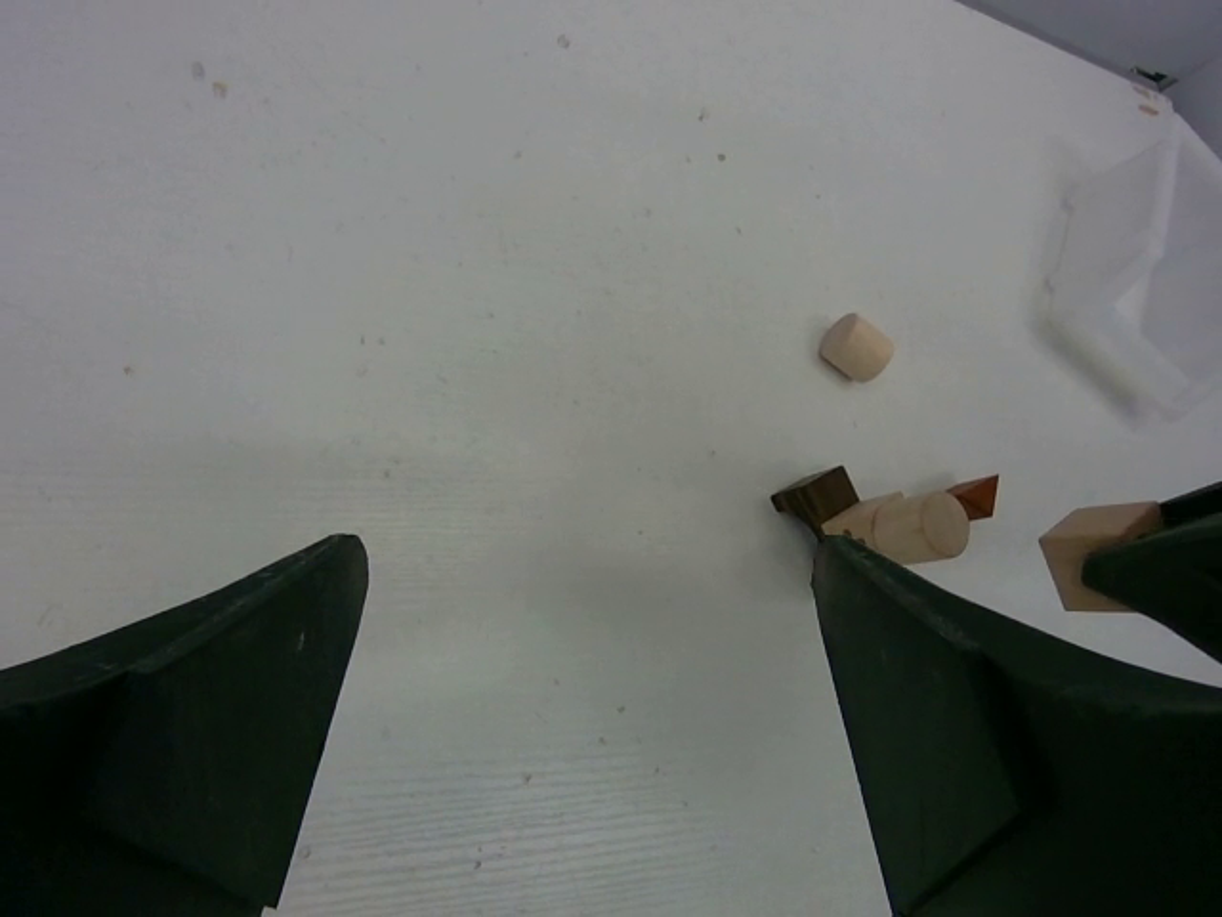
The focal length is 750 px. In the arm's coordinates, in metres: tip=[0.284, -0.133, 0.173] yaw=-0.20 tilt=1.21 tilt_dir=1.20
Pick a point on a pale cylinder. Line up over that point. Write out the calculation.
Pale cylinder: at (927, 526)
Spot straight below the gripper: (420, 655)
Offset right in the picture: about 0.187 m
Offset up in the picture: about 0.052 m
Picture right, in the arm's axes = (cos(yaw), sin(yaw)) = (cos(-0.20), sin(-0.20)) = (0.980, -0.199)
Picture up, in the arm's axes = (-sin(yaw), cos(yaw)) = (0.199, 0.980)
Move = offset right * picture right + offset up * picture up = 0.187 * (0.980, -0.199) + 0.052 * (0.199, 0.980) = (0.194, 0.014) m
Goal = tip + move = (0.284, -0.133) + (0.194, 0.014) = (0.478, -0.119) m
Length of the move = sqrt(0.194^2 + 0.014^2) = 0.195 m
Lined up already (within 0.02 m)? 0.195 >= 0.02, so no
